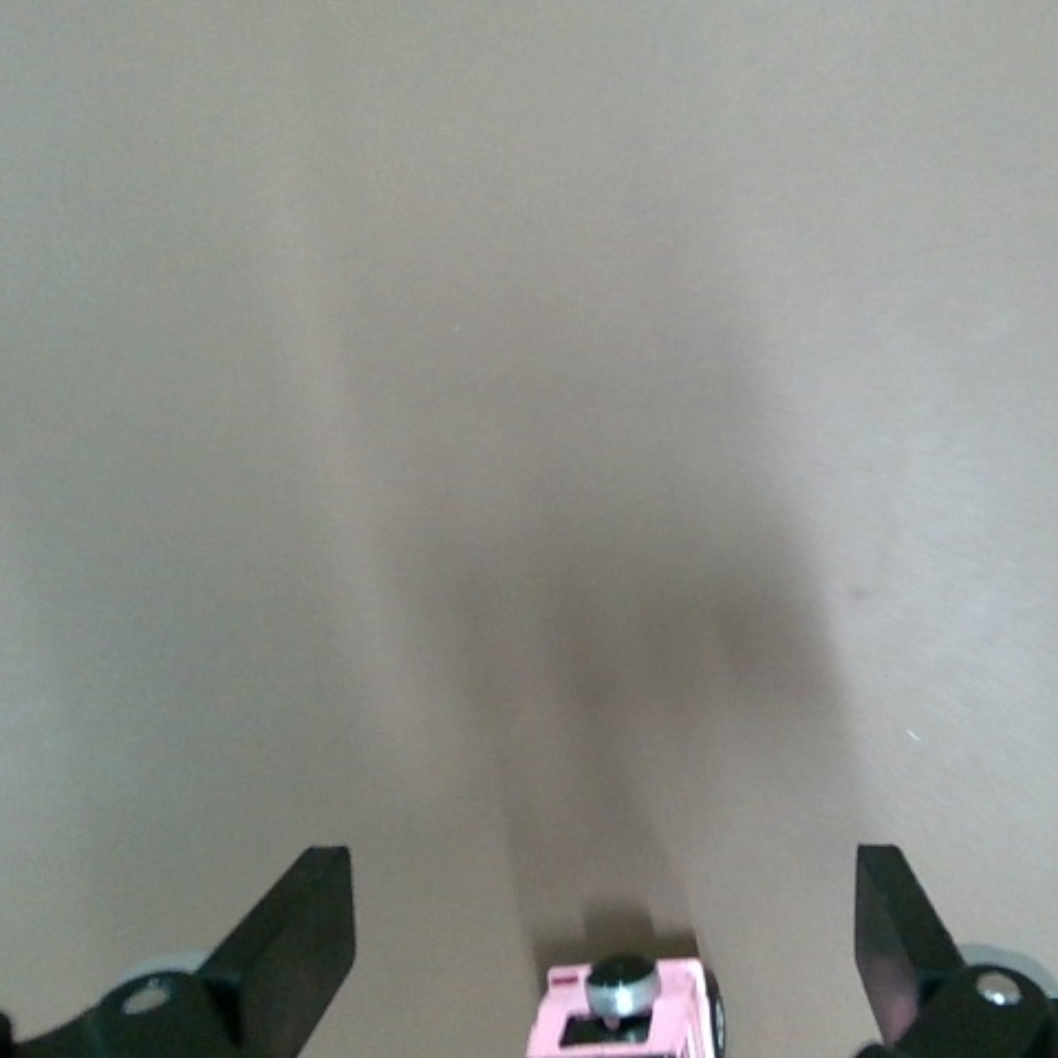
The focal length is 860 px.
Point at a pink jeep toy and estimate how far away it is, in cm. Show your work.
Position in the image: (616, 1008)
Edge pixels: (541, 1007), (721, 1007)
Span in the image = 721 - 541 = 180 px
Real span ≈ 5.6 cm
Depth = focal length · real span / span in the image = 860 · 5.6 / 180 = 26.8 cm
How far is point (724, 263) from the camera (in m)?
0.262
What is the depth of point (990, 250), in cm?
25.0
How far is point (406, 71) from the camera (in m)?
0.278
